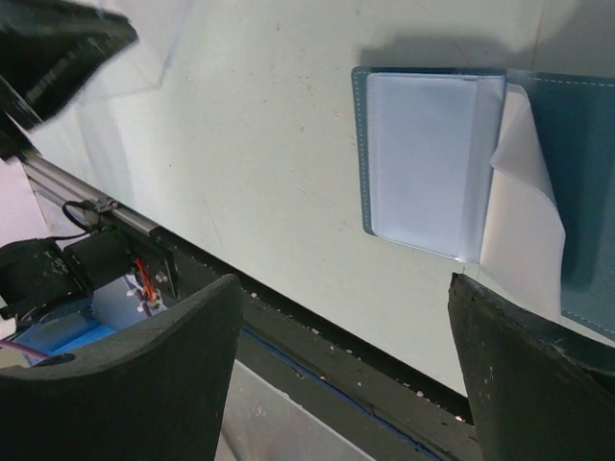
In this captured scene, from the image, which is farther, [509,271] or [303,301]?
[303,301]

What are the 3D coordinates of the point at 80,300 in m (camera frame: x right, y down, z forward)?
(-0.250, 0.077, 0.479)

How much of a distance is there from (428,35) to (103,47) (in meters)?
0.187

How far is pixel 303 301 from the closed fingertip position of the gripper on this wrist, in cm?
21.6

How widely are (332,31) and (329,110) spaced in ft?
0.147

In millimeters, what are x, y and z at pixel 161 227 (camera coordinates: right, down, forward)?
(-166, -4, 494)

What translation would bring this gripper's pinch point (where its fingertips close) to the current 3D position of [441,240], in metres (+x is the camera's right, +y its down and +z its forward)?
(0.060, -0.012, 0.073)

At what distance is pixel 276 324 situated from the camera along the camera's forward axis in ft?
1.318

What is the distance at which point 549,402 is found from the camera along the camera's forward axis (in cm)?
7.1

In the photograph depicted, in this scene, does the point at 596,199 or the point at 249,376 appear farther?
the point at 249,376

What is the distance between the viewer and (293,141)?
285 millimetres

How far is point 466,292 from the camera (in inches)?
4.80

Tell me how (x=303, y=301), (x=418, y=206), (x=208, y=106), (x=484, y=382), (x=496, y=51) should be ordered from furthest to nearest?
(x=303, y=301) → (x=208, y=106) → (x=418, y=206) → (x=496, y=51) → (x=484, y=382)

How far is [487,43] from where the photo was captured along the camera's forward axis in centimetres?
17.8

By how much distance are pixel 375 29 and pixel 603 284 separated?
0.537 feet

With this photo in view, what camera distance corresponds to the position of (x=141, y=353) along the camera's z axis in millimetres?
80

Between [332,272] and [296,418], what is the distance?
0.737 feet

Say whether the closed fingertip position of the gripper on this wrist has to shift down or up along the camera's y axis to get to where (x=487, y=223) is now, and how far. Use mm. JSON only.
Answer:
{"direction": "up", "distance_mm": 21}

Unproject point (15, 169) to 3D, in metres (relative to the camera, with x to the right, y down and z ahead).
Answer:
(-0.473, -0.100, 0.717)

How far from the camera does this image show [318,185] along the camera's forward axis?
0.287 metres

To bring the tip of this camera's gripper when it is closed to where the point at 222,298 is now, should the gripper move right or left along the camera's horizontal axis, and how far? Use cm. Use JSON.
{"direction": "left", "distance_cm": 3.9}

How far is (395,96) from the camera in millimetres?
204

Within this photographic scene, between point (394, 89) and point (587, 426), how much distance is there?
175 millimetres

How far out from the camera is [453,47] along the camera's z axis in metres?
0.189

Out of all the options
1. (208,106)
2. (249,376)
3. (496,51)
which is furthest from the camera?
(249,376)

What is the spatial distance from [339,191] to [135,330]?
19.7cm

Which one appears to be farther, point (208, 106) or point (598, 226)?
point (208, 106)
